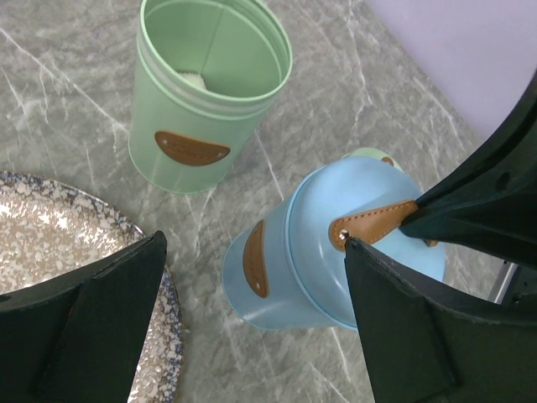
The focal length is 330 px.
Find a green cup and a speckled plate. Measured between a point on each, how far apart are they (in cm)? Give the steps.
Green cup: pixel (190, 129), depth ≈ 22.8 cm
Speckled plate: pixel (59, 228), depth ≈ 26.7 cm
Offset across the image ≈ 13.8 cm
Depth offset = 26.7 - 22.8 = 3.9 cm
Total distance = √(offset across the image² + depth offset²) = √(13.8² + 3.9²) = 14.3 cm
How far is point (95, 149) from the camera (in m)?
0.310
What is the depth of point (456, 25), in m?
0.572
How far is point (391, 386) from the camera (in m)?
0.093
